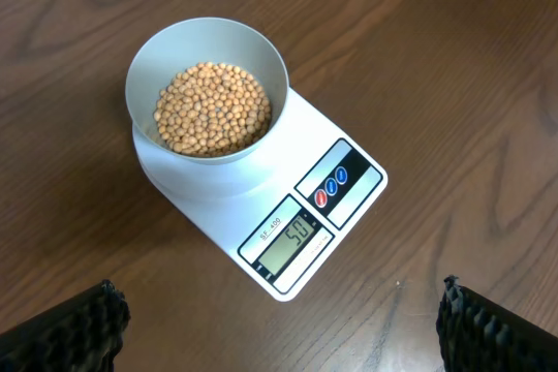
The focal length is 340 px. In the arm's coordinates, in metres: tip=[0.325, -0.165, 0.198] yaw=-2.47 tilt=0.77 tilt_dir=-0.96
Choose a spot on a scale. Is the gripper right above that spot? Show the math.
Scale: at (277, 200)
Spot straight below the gripper: (266, 296)
Gap right in the image ≈ 0.007 m
Gap up in the image ≈ 0.080 m
Image right, in the arm's axes = (cos(yaw), sin(yaw)) = (cos(-2.47), sin(-2.47)) = (-0.783, -0.622)
Image up, in the arm's axes = (-sin(yaw), cos(yaw)) = (0.622, -0.783)
Move = gap right × image right + gap up × image up = 0.007 × (-0.783, -0.622) + 0.080 × (0.622, -0.783) = (0.044, -0.067) m
New position = tip + move = (0.325, -0.165) + (0.044, -0.067) = (0.369, -0.232) m
Distance to move = √(0.044² + (-0.067)²) = 0.080 m
Lined up (within 0.02 m)? 0.080 ≥ 0.02, so no
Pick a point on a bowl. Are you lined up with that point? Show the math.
Bowl: at (215, 40)
Spot straight below the gripper: (266, 296)
Gap right in the image ≈ -0.050 m
Gap up in the image ≈ 0.204 m
Image right, in the arm's axes = (cos(yaw), sin(yaw)) = (cos(-2.47), sin(-2.47)) = (-0.783, -0.622)
Image up, in the arm's axes = (-sin(yaw), cos(yaw)) = (0.622, -0.783)
Move = gap right × image right + gap up × image up = -0.050 × (-0.783, -0.622) + 0.204 × (0.622, -0.783) = (0.166, -0.129) m
New position = tip + move = (0.325, -0.165) + (0.166, -0.129) = (0.491, -0.294) m
Distance to move = √(0.166² + (-0.129)²) = 0.210 m
Lined up (within 0.02 m)? 0.210 ≥ 0.02, so no
